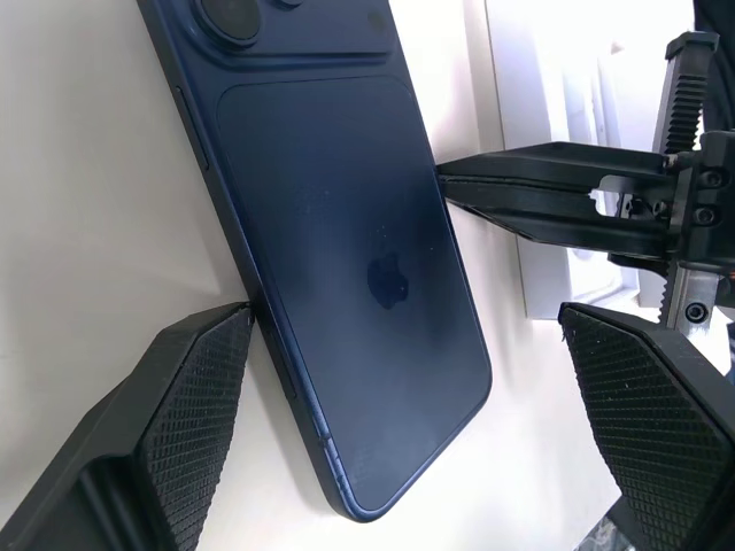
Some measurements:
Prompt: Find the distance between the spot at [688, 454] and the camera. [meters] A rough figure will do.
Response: 0.06 meters

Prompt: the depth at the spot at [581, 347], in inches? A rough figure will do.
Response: 4 inches

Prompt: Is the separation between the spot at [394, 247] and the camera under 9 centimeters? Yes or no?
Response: no

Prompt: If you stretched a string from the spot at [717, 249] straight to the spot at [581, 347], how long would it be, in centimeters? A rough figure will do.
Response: 6 centimeters

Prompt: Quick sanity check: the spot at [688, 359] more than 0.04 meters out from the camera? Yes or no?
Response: yes

